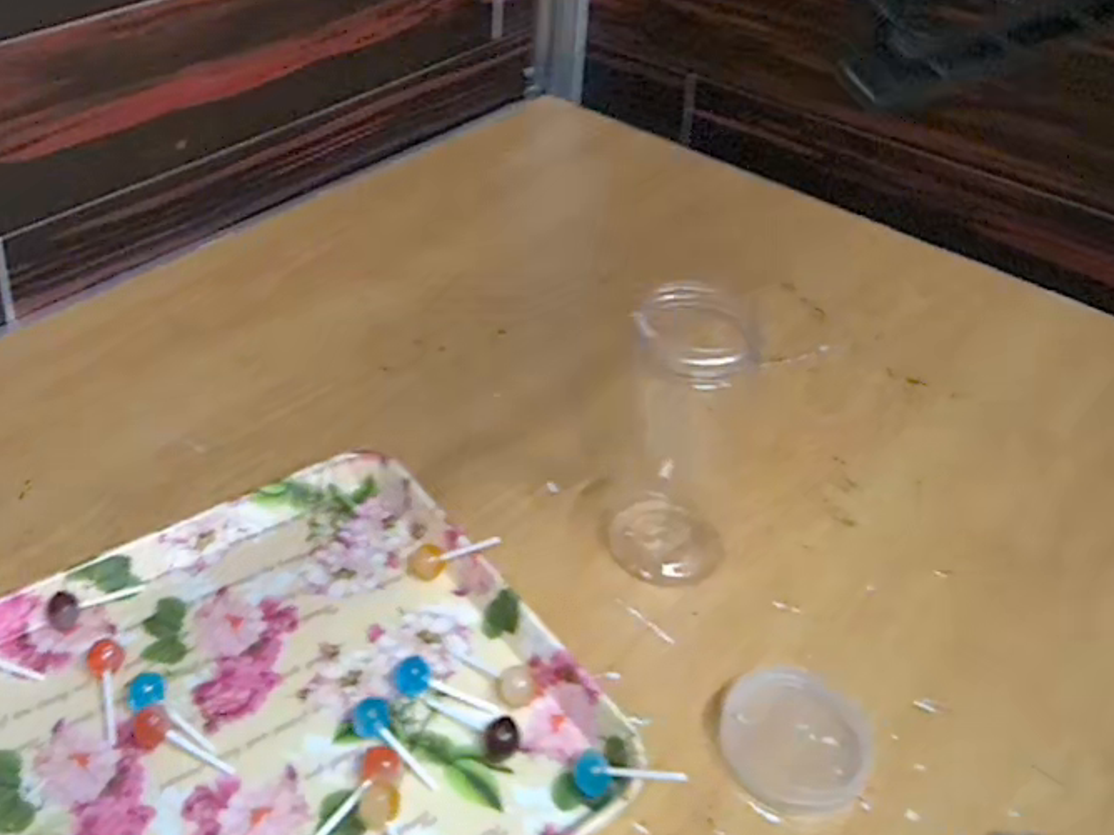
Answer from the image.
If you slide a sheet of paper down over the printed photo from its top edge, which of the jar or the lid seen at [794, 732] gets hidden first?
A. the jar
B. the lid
A
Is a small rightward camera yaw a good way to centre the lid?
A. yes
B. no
A
